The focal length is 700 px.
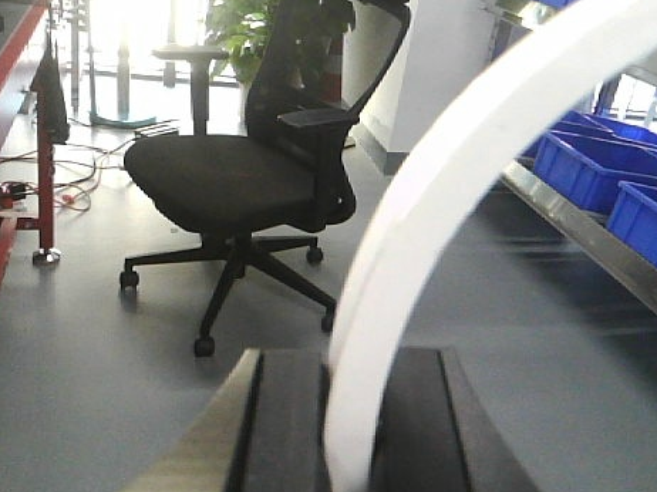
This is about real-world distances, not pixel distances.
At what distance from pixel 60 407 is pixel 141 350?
10.01 inches

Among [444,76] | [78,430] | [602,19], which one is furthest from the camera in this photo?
[444,76]

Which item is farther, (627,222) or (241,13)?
(241,13)

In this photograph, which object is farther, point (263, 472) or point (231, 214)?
point (231, 214)

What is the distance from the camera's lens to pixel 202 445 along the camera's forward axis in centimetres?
8.7

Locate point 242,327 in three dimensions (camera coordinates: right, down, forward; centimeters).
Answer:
(-23.2, 22.0, 191.9)

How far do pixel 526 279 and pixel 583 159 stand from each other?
495 millimetres

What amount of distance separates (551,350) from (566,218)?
1.331 feet

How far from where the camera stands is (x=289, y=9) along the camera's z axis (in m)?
1.976

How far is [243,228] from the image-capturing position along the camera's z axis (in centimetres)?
166.9

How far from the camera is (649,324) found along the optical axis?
89.88 inches

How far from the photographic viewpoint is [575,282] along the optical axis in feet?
8.060

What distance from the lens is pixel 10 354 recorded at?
1690 mm

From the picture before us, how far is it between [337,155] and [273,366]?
1.758m

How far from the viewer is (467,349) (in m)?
2.004

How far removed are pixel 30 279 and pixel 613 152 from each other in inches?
76.51

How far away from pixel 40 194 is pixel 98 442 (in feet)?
2.570

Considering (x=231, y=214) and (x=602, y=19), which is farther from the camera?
(x=231, y=214)

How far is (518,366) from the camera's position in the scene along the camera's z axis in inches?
77.44

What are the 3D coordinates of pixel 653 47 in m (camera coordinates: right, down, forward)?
(0.039, -0.024, 0.083)

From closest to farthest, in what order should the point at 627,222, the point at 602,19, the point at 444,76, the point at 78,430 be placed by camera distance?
the point at 602,19 → the point at 78,430 → the point at 627,222 → the point at 444,76

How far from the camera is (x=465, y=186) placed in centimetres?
8.4

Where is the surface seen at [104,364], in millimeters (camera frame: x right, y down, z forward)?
(-535, 282, 1710)
